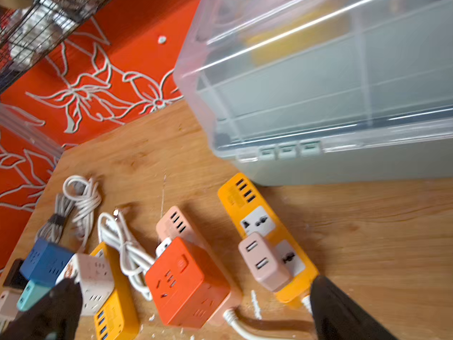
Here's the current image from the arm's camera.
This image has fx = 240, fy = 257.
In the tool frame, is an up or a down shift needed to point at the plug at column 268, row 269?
To aim directly at the plug at column 268, row 269, the end effector must shift, in its own frame, down.

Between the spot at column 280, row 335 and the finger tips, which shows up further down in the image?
The spot at column 280, row 335 is further down in the image.

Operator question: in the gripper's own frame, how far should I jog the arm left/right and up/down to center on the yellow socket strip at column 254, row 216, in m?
The alignment correction needed for the yellow socket strip at column 254, row 216 in the tool frame is 0.074 metres to the right and 0.114 metres down.

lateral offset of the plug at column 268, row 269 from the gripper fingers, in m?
0.066 metres to the right to line up with the plug at column 268, row 269.

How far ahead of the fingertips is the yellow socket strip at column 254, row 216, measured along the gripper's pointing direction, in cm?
17.5 centimetres or so.

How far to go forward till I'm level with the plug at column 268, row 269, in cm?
Close to 8.8 centimetres.

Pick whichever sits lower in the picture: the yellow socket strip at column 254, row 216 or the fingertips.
The fingertips are lower in the picture.

